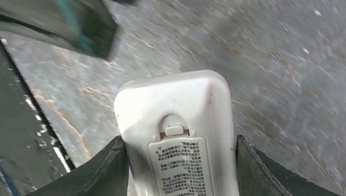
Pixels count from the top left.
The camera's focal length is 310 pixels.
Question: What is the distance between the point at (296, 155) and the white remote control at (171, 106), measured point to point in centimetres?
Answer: 12.1

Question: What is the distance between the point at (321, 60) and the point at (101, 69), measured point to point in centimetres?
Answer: 16.5

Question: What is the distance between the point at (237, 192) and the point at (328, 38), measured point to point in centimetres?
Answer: 16.1

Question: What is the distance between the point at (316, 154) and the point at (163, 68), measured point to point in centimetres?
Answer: 12.4

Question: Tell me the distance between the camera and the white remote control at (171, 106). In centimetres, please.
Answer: 12.6

